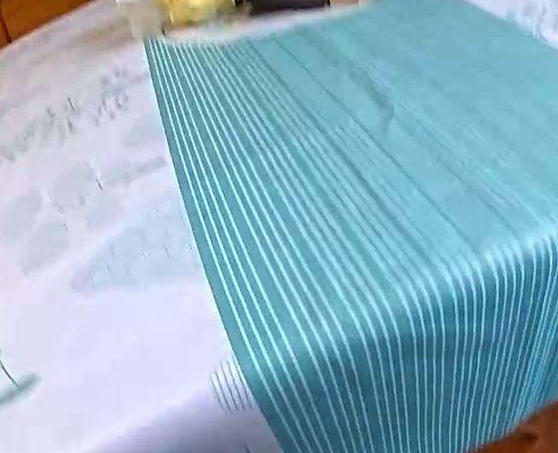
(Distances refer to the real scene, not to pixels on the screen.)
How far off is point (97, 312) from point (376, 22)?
0.280 meters

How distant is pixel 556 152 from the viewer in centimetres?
21.9

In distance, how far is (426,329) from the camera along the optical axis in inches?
7.22

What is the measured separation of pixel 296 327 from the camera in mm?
183

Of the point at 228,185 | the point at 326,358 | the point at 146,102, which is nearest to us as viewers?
the point at 326,358

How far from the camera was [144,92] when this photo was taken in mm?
373

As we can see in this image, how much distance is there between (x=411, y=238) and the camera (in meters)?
0.199

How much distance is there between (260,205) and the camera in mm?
237

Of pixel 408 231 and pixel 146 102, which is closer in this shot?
pixel 408 231

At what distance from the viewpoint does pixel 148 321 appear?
20.6 cm

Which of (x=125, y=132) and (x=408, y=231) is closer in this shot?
(x=408, y=231)

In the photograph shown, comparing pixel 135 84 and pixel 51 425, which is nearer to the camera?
pixel 51 425

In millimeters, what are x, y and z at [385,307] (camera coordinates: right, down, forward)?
(37, 28, 179)

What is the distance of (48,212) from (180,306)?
0.134 metres

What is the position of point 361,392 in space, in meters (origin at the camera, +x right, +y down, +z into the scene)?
(0.030, 0.063, 0.189)

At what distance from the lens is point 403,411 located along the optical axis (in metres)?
0.207

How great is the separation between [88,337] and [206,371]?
65 mm

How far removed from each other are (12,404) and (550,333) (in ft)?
0.814

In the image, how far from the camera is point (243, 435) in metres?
0.178

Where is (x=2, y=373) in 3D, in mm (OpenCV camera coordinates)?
(-133, 58, 214)

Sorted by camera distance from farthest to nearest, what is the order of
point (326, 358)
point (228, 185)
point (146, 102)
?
point (146, 102) → point (228, 185) → point (326, 358)

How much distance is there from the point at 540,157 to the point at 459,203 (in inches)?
2.07
